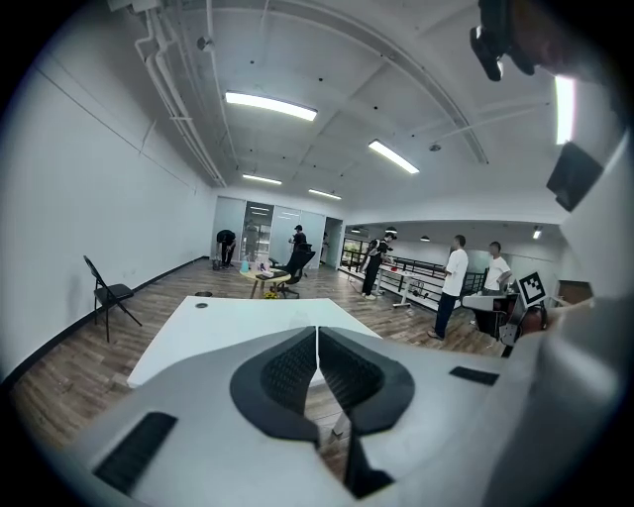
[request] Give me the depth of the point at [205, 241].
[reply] The camera is 4.707 metres from the point at [205, 241].
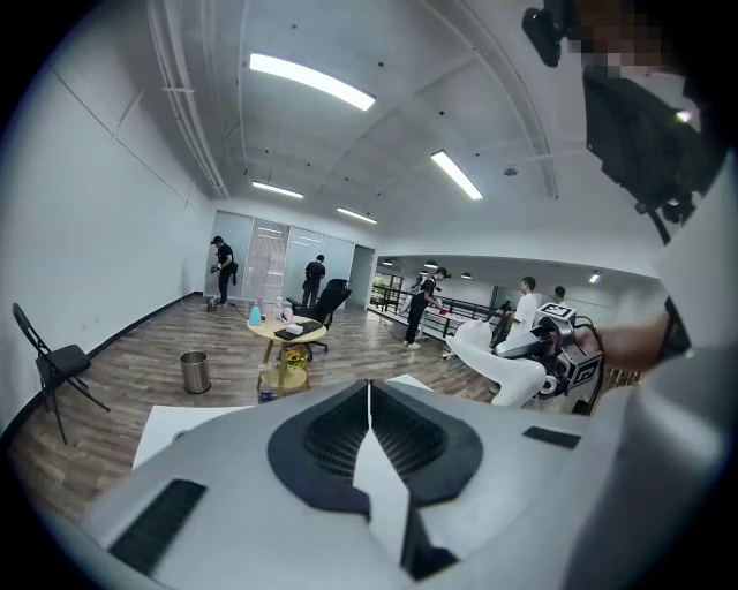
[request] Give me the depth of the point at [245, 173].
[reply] The camera is 2.769 metres from the point at [245, 173].
